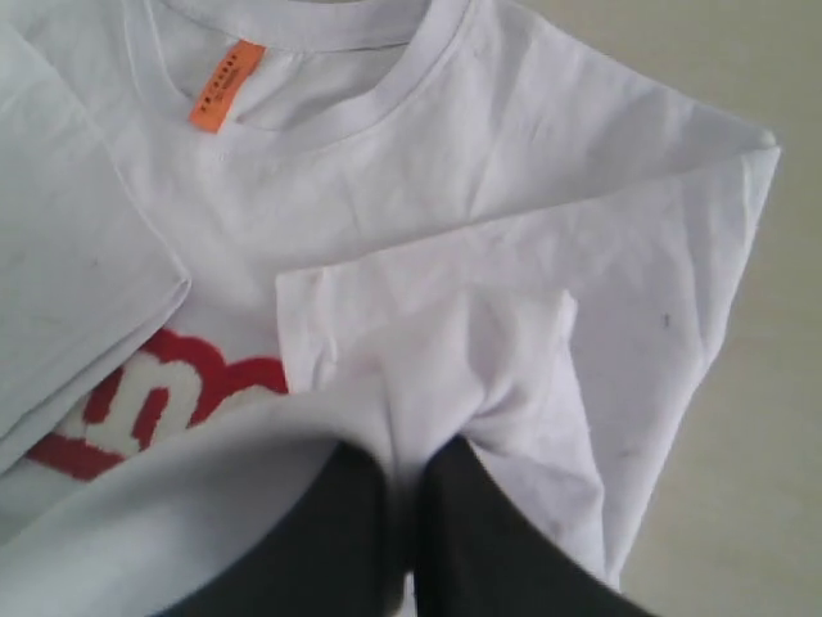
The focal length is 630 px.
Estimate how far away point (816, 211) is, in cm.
24.5
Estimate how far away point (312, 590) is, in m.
0.062
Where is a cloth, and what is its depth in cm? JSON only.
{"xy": [392, 127], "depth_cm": 27.9}
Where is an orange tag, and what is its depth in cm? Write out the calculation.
Pixel: (240, 61)
Opposite edges: (199, 128), (250, 43)
Size in pixels = √((250 - 199)² + (128 - 43)²) = 99 px
True size ≈ 4.9 cm
Depth = focal length · true size / size in pixels = 630 · 4.9 / 99 = 31.2 cm
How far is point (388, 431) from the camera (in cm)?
10.3
